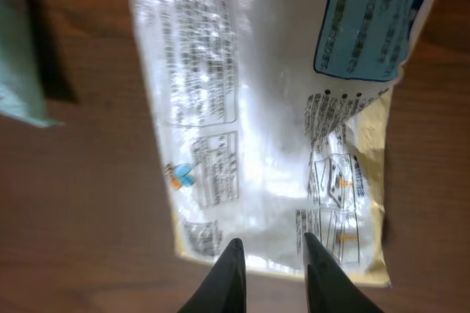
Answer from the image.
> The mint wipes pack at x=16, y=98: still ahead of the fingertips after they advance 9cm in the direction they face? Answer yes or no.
no
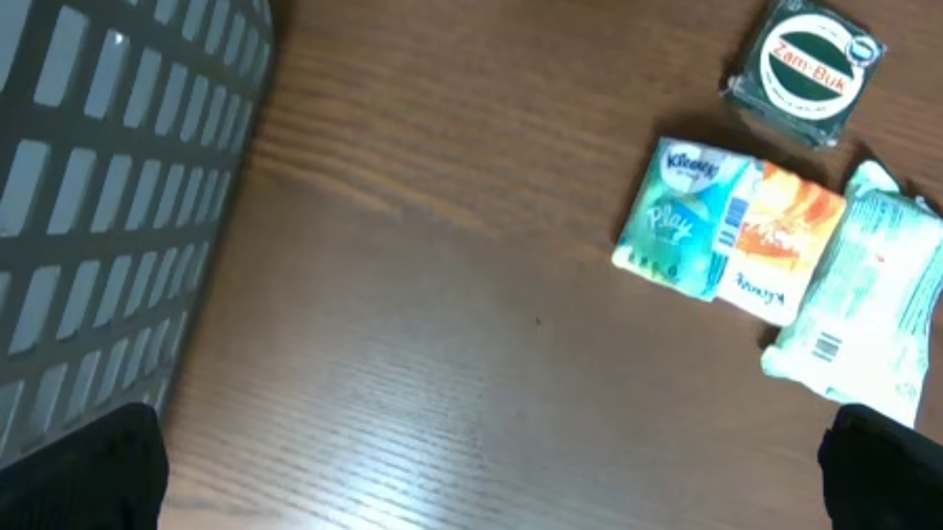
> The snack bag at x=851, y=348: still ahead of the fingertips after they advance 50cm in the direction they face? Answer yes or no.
no
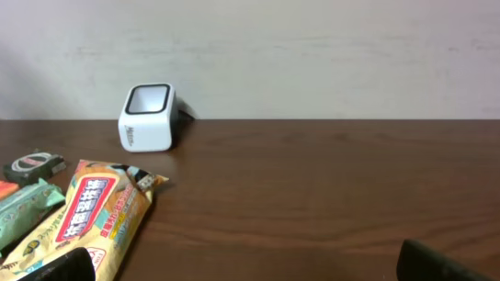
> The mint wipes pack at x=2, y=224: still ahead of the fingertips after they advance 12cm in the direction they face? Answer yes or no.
yes
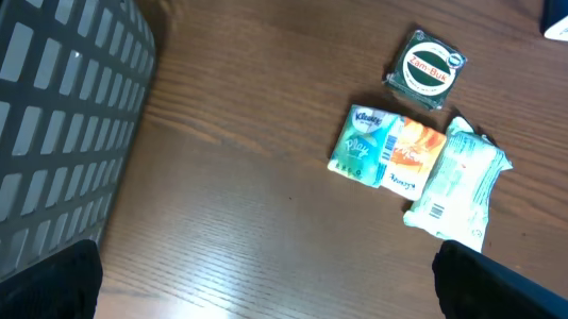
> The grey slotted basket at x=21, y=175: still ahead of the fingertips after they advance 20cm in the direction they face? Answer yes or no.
no
